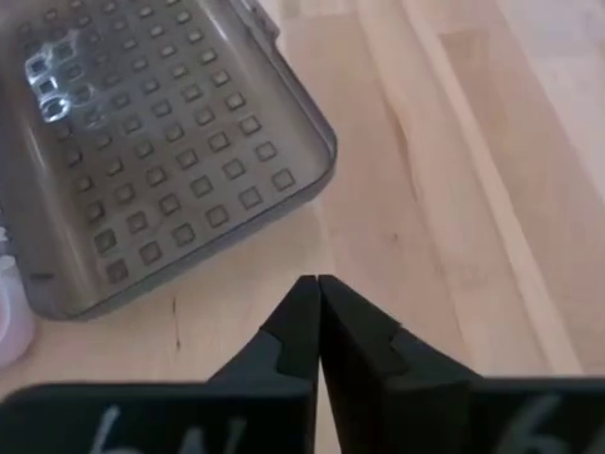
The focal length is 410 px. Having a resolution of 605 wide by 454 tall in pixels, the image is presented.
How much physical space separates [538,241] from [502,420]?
18.6cm

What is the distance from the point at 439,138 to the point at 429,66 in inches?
2.04

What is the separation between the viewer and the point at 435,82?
0.236 m

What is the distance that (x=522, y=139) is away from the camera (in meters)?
0.221

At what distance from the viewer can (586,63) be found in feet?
0.802

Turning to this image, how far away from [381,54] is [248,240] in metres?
0.141

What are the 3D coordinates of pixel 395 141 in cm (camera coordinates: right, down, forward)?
(4.9, -4.5, 21.8)

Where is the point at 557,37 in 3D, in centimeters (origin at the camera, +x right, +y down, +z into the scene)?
(15.7, -11.7, 25.3)

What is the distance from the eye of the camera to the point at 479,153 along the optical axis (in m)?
0.217

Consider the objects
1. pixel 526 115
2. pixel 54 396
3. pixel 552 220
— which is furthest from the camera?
pixel 526 115

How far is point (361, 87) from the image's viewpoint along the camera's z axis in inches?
9.20

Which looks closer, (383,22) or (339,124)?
(339,124)

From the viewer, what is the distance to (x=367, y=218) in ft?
0.654

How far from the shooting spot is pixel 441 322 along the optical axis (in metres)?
0.179

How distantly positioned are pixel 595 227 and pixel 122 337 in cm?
22.7

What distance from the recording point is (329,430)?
159 millimetres

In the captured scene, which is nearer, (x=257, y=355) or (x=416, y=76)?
(x=257, y=355)

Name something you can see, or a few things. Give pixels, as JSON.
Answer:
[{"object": "dimpled lid", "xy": [149, 139]}]
